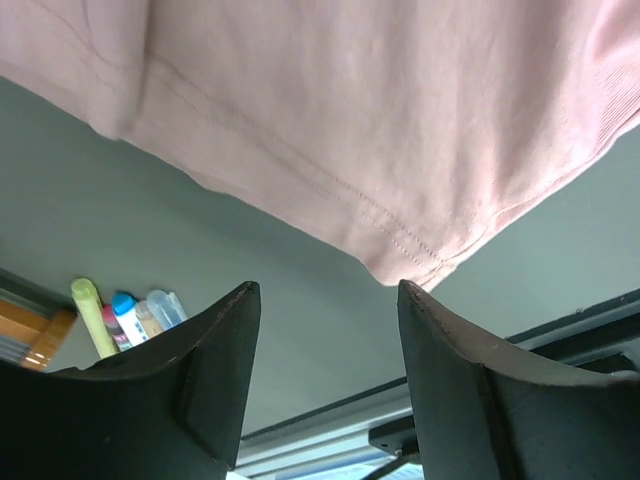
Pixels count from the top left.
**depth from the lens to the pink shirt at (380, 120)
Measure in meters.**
About 0.134 m from the camera.

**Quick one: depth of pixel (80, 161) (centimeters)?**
Pixel (80, 161) sits about 15.9 cm away.

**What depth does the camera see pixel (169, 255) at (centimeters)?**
Roughly 19.5 cm from the viewpoint.

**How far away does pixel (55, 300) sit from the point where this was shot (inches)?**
9.0 in.

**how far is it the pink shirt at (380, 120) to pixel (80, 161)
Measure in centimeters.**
Approximately 12.2 cm.

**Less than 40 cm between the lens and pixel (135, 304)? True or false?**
true

